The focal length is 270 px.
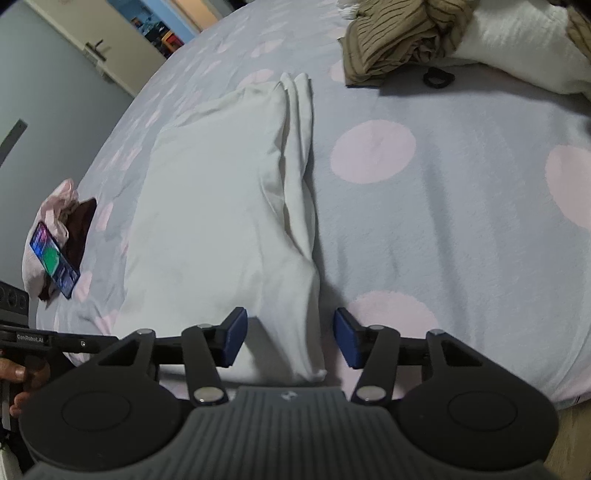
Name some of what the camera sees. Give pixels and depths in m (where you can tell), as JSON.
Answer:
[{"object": "phone", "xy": [54, 260]}, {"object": "black hair tie", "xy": [438, 78]}, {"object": "bedspread", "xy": [443, 221], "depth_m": 0.156}]

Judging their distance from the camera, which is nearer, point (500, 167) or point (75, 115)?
point (500, 167)

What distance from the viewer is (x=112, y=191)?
49.3cm

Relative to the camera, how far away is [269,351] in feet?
0.51

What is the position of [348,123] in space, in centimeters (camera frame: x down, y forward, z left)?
(-11.5, 23.3, -5.1)

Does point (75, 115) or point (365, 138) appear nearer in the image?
point (365, 138)

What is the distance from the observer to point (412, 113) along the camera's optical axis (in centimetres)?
20.4

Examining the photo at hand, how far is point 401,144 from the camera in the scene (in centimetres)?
19.6

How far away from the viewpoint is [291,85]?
0.938 ft

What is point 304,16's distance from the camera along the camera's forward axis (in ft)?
1.56

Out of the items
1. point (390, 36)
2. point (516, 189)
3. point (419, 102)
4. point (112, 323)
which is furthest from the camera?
point (112, 323)

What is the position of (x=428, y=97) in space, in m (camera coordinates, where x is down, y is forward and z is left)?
(-0.137, 0.202, -0.123)

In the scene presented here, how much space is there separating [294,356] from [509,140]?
21.5 centimetres

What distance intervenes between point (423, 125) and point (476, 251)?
116mm

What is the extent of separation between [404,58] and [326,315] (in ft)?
0.74

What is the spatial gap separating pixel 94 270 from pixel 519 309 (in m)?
0.53

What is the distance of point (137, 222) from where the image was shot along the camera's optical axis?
32.2 cm

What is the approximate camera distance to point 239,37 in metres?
0.62
